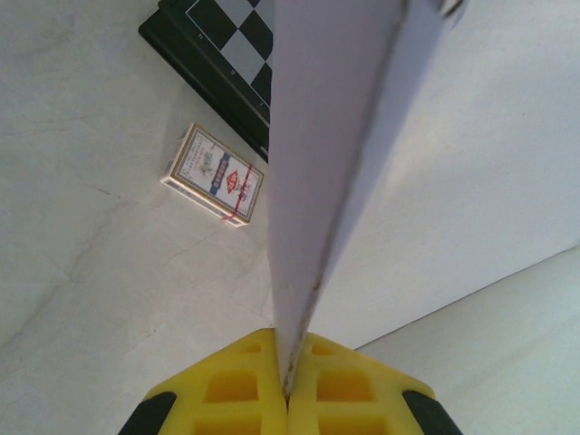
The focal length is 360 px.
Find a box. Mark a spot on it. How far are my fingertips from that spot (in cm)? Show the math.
Where the fingertips would meet: at (287, 353), depth ≈ 9.3 cm
Box: at (206, 171), depth ≈ 31.6 cm
Ahead = object depth - fingertip depth = 31.6 - 9.3 = 22.3 cm
Right of the fingertips ≈ -7.1 cm
Down from the fingertips ≈ -7.7 cm
Total distance = √(ahead² + right² + down²) = √(22.3² + (-7.1)² + (-7.7)²) = 24.6 cm
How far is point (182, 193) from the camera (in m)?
0.314
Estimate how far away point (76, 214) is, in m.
0.253
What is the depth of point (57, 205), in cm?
24.6
